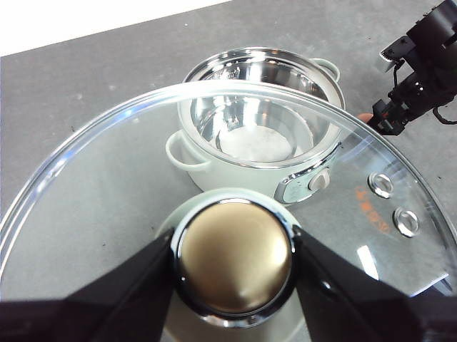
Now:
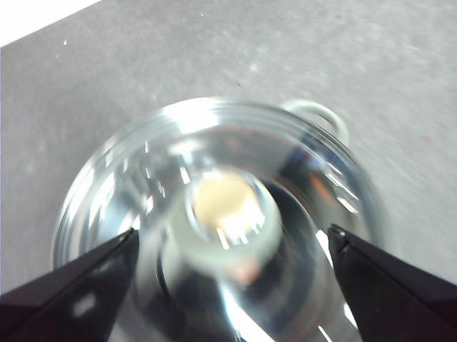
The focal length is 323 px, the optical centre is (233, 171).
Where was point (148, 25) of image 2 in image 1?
[239, 23]
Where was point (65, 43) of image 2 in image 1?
[186, 24]
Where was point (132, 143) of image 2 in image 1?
[224, 55]
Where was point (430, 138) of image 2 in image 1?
hidden
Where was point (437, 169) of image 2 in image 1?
[411, 134]
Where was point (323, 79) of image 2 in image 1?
[348, 71]
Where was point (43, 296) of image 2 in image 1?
on the gripper
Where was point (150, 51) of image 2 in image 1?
[237, 37]
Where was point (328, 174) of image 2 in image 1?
[324, 91]
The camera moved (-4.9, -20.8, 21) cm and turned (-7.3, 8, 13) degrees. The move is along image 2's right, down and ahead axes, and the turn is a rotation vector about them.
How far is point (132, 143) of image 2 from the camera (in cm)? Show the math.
Same point in image 1: (224, 55)
Lens distortion: small
With the camera's turn undone = (224, 55) rotated by (7.3, -8, -13) degrees = (144, 14)
Disparity in y = 14 - 143 = -129 px
Pixels from centre = 14 - 171 = -157 px
Depth = (focal length * move down - pixels from centre * move ahead) / disparity = (323 * (-20.8) - (-157) * 21) / (-129) = (-6718.4 - (-3297)) / (-129) = -3421.4 / (-129) = 26.5 cm
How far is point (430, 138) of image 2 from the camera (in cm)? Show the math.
Same point in image 1: hidden, so can't triangulate
Estimated depth ≈ 43.8 cm
